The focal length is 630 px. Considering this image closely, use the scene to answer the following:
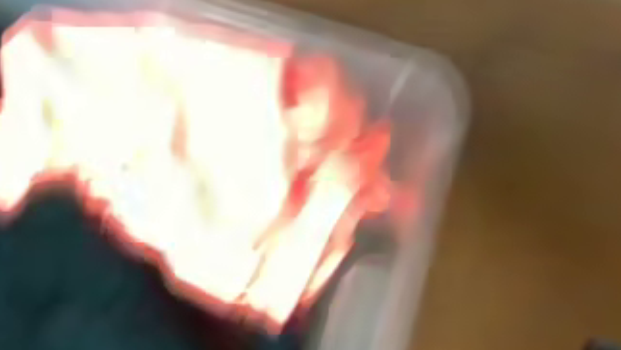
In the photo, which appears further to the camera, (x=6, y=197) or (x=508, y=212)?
(x=508, y=212)

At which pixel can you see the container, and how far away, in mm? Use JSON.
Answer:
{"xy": [410, 227], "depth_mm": 315}

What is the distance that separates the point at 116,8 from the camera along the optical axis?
0.347 m

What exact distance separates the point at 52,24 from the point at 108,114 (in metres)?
0.071

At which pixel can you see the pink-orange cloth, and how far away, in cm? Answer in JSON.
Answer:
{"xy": [172, 149], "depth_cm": 30.7}

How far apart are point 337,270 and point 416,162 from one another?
0.069 m

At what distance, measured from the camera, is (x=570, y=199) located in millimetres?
456

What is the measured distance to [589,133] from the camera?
475mm

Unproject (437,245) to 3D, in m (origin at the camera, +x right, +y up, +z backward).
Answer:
(0.086, -0.048, -0.437)

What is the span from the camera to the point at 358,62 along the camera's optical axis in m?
0.345

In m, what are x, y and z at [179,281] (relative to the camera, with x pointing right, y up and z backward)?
(-0.066, -0.053, -0.310)

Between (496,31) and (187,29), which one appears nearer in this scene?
(187,29)

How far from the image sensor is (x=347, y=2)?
0.497 metres

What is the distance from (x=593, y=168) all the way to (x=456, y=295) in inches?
5.58

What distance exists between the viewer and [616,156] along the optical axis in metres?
0.470

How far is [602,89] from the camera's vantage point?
48.8cm

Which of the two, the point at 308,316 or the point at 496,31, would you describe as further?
the point at 496,31

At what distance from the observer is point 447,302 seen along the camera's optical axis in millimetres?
424

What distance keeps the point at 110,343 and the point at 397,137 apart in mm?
175
